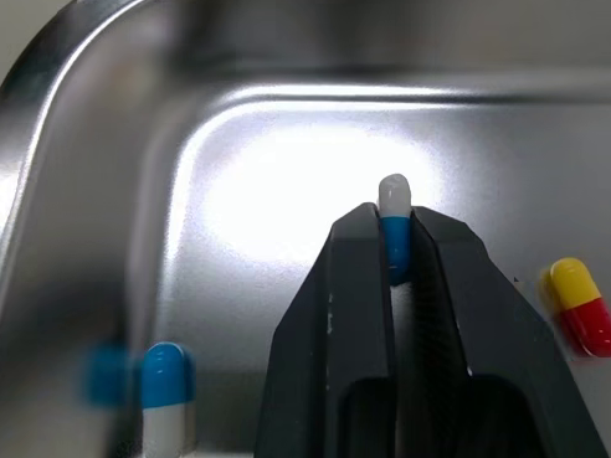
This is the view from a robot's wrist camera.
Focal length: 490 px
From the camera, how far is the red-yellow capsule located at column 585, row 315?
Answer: 0.101 m
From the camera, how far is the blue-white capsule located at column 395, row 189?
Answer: 0.105 m
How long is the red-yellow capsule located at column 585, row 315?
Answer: 0.021 m
